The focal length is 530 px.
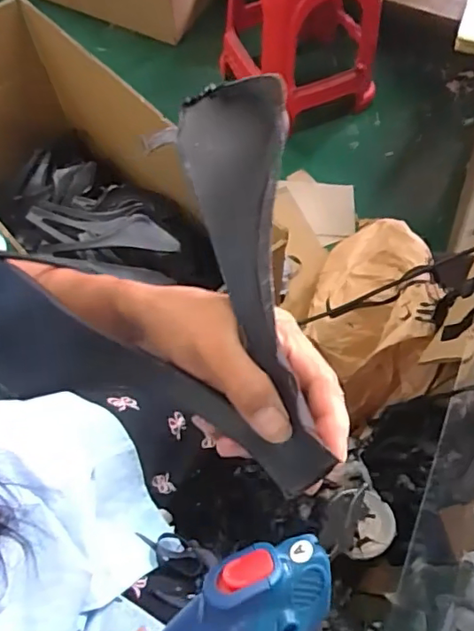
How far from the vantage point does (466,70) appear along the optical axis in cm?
177.5

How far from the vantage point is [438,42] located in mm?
1772

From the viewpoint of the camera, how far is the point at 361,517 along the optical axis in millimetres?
963

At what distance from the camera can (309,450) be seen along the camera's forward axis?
0.789 feet

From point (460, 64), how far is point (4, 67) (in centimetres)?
139.2

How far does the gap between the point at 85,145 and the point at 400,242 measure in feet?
2.751

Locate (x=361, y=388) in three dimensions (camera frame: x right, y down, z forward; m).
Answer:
(0.263, 0.156, 1.116)

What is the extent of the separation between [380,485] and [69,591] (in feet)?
2.352

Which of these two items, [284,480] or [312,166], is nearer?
[284,480]

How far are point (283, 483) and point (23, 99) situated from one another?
1351mm

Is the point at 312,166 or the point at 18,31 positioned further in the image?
the point at 312,166

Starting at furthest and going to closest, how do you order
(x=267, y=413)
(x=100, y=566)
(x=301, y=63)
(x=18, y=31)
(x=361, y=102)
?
(x=301, y=63)
(x=361, y=102)
(x=18, y=31)
(x=100, y=566)
(x=267, y=413)

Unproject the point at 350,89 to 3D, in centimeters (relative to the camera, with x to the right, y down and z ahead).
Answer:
(34.6, -68.8, 164.3)

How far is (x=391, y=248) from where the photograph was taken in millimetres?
1168

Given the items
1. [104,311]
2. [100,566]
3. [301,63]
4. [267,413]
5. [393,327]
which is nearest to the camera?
[267,413]

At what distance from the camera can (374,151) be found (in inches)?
65.28

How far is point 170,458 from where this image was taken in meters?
0.648

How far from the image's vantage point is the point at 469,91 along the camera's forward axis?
1.787 meters

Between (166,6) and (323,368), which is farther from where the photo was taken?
(166,6)

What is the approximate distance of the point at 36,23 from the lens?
1.130 metres

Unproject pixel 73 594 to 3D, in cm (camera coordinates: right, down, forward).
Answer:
(-13.4, 22.9, 42.4)

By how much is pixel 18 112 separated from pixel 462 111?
4.520 ft

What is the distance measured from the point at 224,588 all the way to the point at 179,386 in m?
0.094
